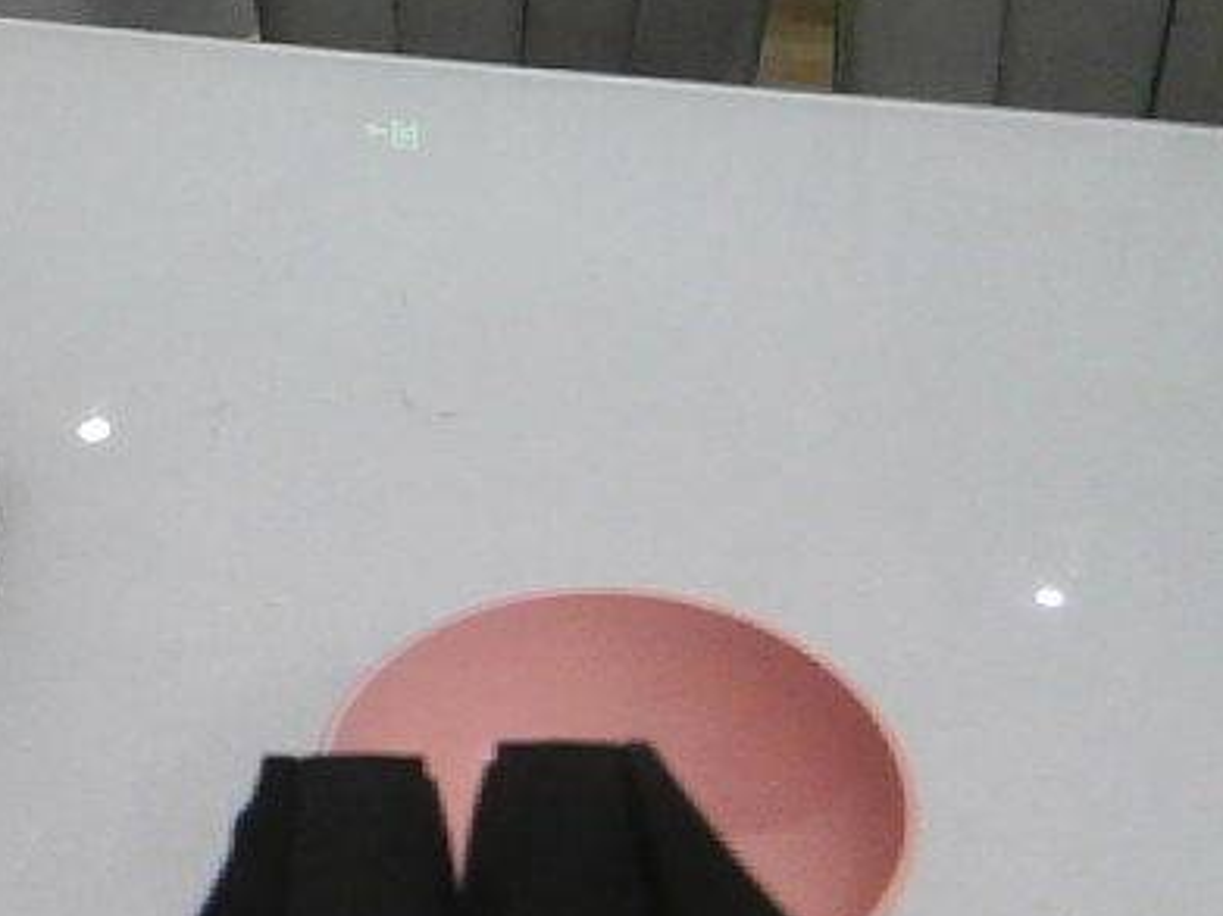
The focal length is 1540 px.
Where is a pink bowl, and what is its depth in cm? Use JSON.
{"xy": [783, 754], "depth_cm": 38.6}
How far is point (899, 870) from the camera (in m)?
0.320
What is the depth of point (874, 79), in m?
1.193
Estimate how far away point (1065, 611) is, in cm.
48.2
